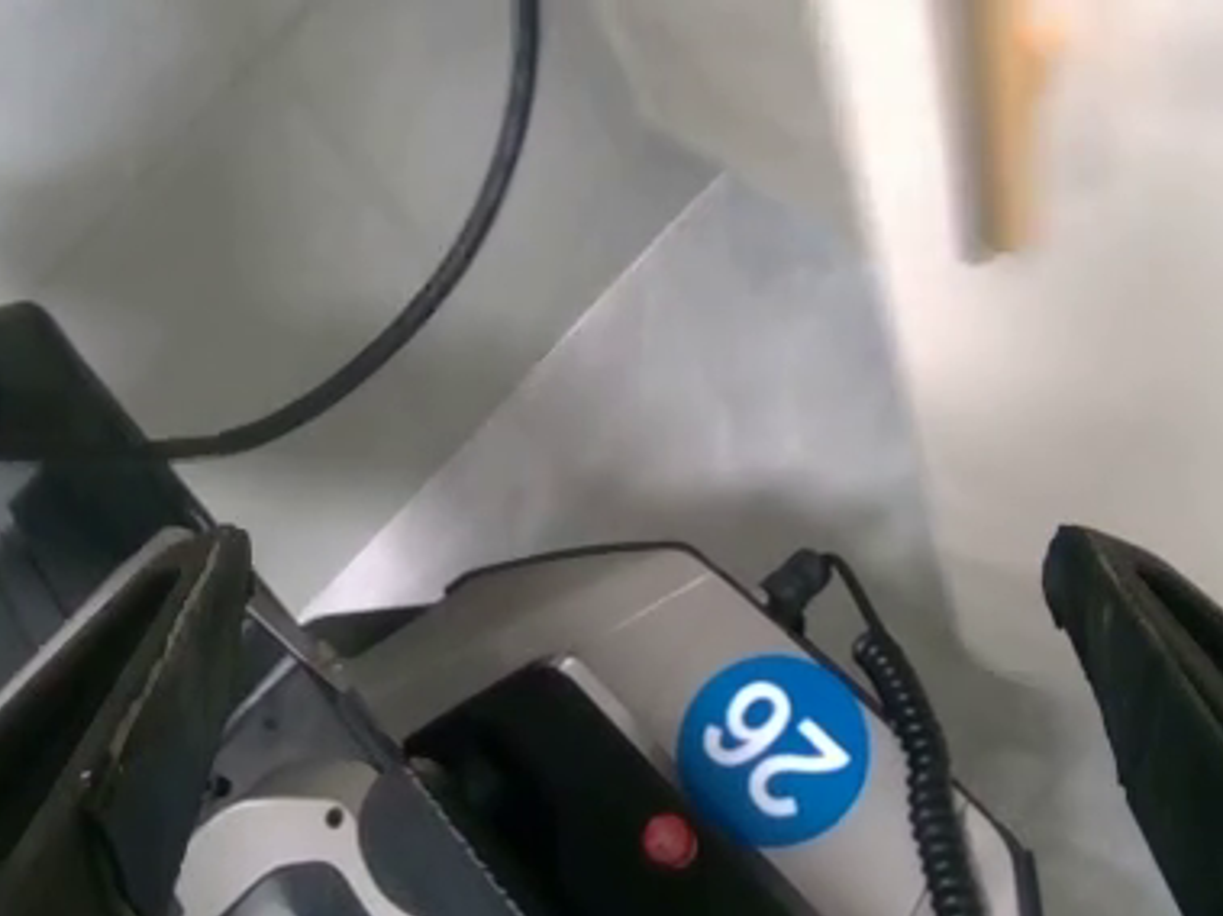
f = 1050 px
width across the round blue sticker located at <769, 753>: 9cm
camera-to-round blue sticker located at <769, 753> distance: 53cm
